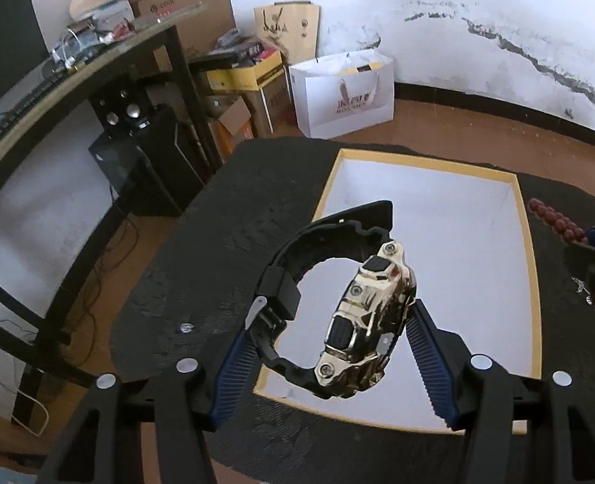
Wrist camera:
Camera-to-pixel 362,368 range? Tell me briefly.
Approximately 3.2 inches.
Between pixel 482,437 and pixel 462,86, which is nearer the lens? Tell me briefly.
Pixel 482,437 is the nearer one.
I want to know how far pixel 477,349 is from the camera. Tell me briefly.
About 11.2 inches from the camera.
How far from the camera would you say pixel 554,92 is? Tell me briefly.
Somewhere near 38.1 inches.
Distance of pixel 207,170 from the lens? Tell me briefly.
Close to 46.5 inches.
